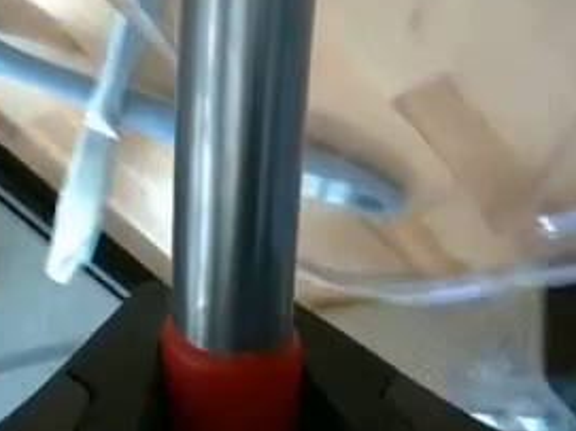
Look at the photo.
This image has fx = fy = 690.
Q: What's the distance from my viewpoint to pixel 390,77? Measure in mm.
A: Maybe 242 millimeters.
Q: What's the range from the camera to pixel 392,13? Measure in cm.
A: Roughly 22.3 centimeters.
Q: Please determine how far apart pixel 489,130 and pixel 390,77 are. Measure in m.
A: It's about 0.038 meters.
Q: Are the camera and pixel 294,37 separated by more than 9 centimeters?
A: No
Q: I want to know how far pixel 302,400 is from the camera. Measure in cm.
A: It's roughly 7.7 centimeters from the lens.
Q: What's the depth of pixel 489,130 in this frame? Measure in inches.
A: It's roughly 9.8 inches from the lens.
